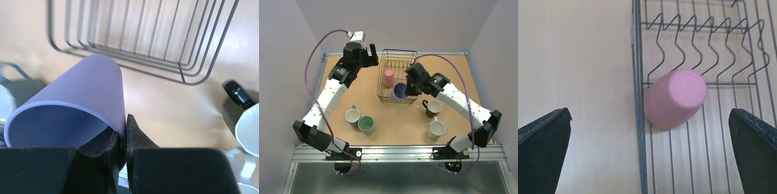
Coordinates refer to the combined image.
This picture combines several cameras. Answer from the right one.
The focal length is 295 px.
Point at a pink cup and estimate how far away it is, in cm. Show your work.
Location: (675, 98)
Opposite edges: (656, 80), (692, 116)
Apparent size = sqrt((692 - 656)**2 + (116 - 80)**2) = 51 px
Real size ~ 6.6 cm
Distance = focal length * real size / apparent size = 295 * 6.6 / 51 = 38.2 cm
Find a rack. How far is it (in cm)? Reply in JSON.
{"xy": [637, 47], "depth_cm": 50.1}
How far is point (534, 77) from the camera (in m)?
0.458
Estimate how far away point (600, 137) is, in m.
0.453
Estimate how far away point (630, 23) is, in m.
0.522
